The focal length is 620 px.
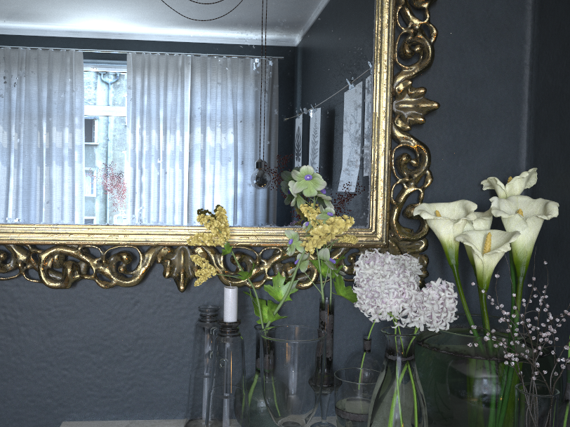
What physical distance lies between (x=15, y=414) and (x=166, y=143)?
640 mm

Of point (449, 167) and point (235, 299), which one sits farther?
point (449, 167)

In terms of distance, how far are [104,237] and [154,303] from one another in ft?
0.58

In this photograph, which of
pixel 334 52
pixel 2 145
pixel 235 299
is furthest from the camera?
pixel 334 52

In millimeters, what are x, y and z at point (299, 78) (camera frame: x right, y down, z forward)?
(29, -281, 1293)

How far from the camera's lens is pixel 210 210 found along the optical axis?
128 cm

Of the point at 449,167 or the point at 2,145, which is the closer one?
the point at 2,145

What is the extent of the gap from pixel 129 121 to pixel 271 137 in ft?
0.95

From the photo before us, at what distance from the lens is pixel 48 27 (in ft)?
3.99

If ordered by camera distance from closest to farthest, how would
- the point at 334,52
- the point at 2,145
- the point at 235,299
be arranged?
the point at 235,299, the point at 2,145, the point at 334,52

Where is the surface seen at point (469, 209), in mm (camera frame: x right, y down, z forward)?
(351, -8, 1204)

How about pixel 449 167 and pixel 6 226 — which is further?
pixel 449 167

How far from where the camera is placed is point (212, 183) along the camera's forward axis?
1278 millimetres

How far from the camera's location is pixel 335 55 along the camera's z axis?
4.27 ft

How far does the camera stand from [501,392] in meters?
1.07

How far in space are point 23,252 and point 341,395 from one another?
26.9 inches

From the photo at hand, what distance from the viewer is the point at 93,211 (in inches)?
49.1

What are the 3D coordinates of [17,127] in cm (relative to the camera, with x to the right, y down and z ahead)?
(-53, -17, 122)

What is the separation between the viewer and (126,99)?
4.08ft

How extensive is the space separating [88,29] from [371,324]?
2.79 ft

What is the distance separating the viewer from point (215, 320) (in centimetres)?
125

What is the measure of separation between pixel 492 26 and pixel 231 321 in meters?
0.85

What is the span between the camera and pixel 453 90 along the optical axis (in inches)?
53.7
